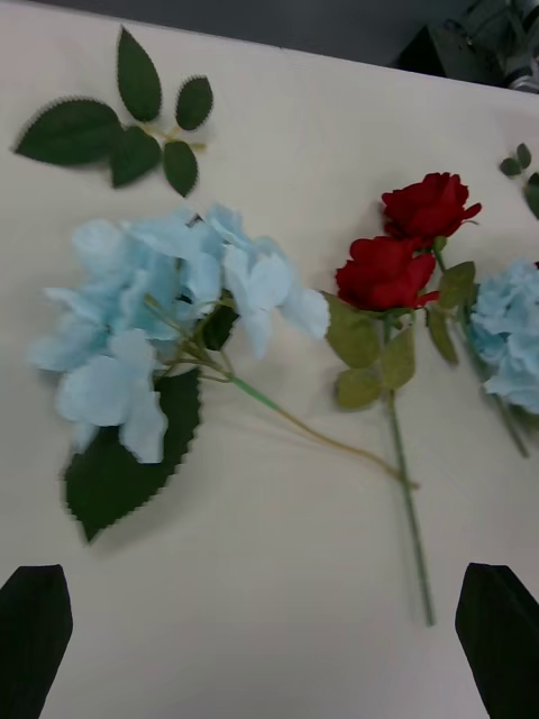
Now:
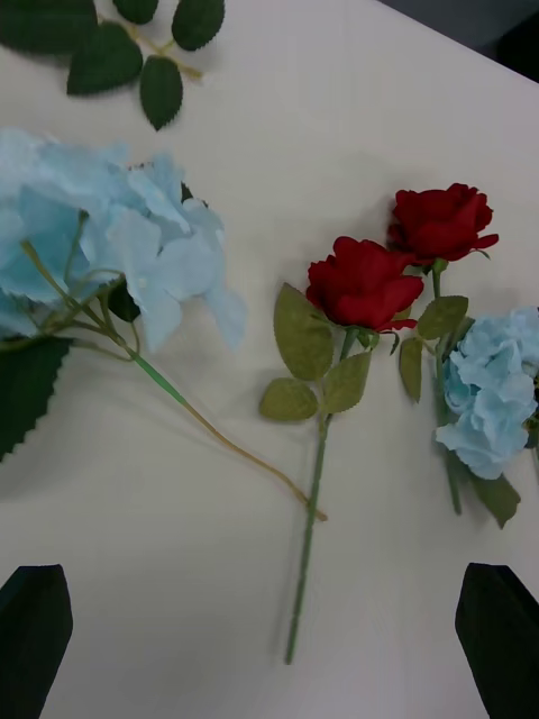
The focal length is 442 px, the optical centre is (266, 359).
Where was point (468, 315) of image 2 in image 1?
[474, 280]
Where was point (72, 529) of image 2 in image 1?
[219, 542]
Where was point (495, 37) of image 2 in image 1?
[394, 56]
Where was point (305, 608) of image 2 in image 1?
[429, 571]
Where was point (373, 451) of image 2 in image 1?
[436, 416]
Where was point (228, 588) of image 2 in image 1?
[359, 566]
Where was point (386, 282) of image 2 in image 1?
[406, 264]
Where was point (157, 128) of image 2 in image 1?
[184, 195]
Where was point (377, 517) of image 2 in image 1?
[460, 474]
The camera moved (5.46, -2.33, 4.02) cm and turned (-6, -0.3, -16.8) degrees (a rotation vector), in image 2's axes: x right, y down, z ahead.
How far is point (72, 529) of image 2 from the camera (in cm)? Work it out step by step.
In image 1: (219, 542)
Lens distortion: small
Corrected for the turn = (219, 542) rotated by (6, 0.3, 16.8) degrees = (180, 470)
Shift in x = 180 - 72 = 108 px
Pixels from centre = 180 - 266 = -86 px
Depth = (focal length * move right - pixels from centre * move ahead) / shift = (442 * 5.46 - (-86) * 4.02) / 108 = (2413.32 - (-345.72)) / 108 = 2759.04 / 108 = 25.5 cm
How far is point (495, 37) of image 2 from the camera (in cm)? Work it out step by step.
In image 1: (394, 56)
Lens distortion: too large to triangulate
Depth by eye ~ 192.7 cm
